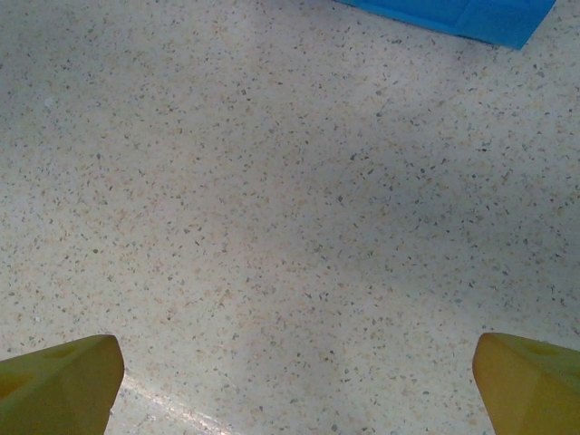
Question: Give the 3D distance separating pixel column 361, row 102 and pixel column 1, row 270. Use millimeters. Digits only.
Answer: 296

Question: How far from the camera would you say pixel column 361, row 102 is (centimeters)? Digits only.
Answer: 25.6

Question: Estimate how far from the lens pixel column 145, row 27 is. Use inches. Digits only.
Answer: 11.6

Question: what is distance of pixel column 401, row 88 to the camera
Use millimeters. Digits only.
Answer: 255

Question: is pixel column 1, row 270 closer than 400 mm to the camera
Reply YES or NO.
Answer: YES.

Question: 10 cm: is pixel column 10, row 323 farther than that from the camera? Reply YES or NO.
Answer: YES.

